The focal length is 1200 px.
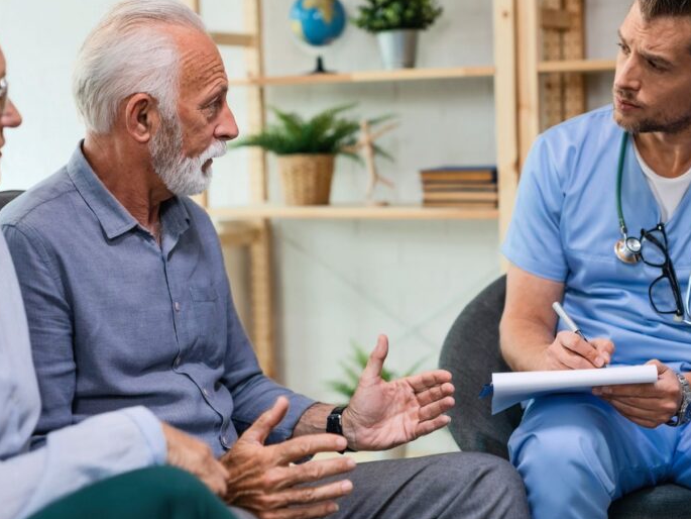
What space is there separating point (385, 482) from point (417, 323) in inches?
78.7

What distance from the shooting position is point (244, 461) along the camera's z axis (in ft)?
5.10

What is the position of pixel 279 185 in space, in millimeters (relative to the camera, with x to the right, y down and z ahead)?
(-213, -241, 3913)

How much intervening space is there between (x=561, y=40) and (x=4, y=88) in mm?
2178

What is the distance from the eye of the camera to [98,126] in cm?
181

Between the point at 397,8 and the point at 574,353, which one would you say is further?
the point at 397,8

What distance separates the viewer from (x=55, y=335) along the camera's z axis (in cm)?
166

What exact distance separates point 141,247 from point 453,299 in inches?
78.1

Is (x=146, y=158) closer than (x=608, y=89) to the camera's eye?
Yes

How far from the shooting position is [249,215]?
3543 mm

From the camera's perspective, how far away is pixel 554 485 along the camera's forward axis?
182cm

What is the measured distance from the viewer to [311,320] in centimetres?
391

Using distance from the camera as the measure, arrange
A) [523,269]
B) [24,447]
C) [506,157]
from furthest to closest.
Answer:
1. [506,157]
2. [523,269]
3. [24,447]

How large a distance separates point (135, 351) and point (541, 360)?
2.34ft

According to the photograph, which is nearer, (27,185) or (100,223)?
(100,223)

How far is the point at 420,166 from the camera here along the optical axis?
364cm

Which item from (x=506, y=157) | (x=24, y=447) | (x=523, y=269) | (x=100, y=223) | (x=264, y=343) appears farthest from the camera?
(x=264, y=343)

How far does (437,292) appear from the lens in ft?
12.1

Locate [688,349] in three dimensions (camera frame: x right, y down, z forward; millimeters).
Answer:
(606, 160, 2113)

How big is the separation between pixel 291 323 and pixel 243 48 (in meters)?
0.90

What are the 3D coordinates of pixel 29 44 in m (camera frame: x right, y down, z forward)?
(-1.10, -0.75, 4.22)

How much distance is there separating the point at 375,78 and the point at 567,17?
55cm

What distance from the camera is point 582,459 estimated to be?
1.85 meters
